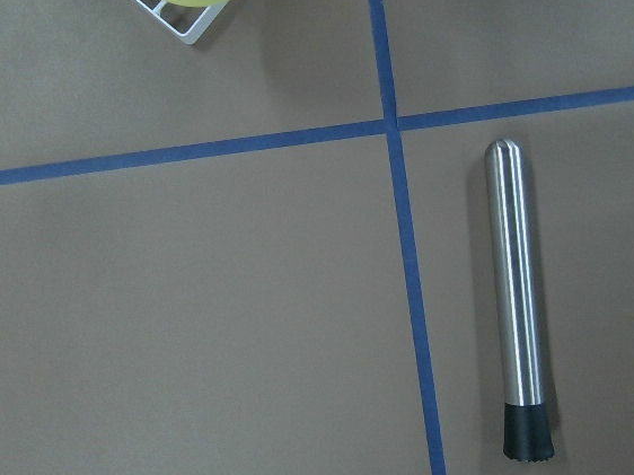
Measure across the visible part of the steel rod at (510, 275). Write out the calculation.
Actual span ≈ 21.1 cm
Endpoints: (496, 140), (530, 462)
Span in pixels = √((530 - 496)² + (462 - 140)²) = 324 px
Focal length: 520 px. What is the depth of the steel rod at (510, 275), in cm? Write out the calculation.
Distance = focal length × actual span / span in pixels = 520 × 21.1 / 324 = 33.9 cm
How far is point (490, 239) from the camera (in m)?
0.36
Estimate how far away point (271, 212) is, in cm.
36.0
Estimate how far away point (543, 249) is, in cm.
36.1
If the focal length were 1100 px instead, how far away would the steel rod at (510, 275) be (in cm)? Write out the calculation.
Distance = focal length × actual span / span in pixels = 1100 × 21.1 / 324 = 71.6 cm
